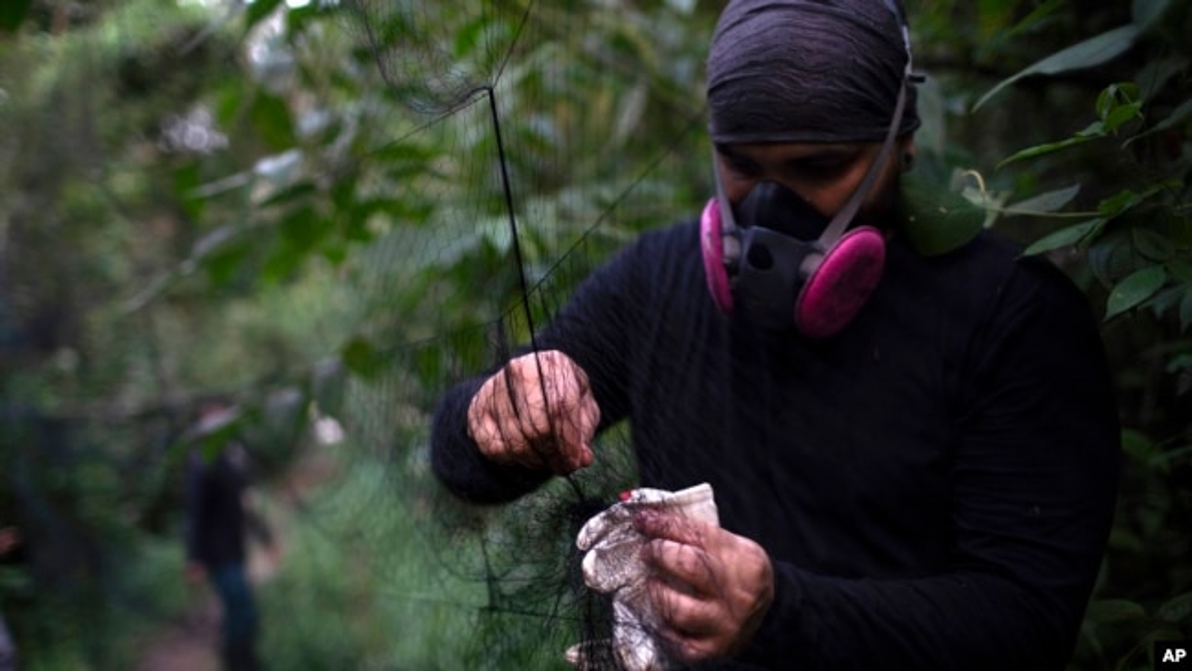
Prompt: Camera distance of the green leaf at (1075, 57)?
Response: ~177.8 centimetres

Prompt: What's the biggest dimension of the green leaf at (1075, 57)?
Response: ~19.0 centimetres

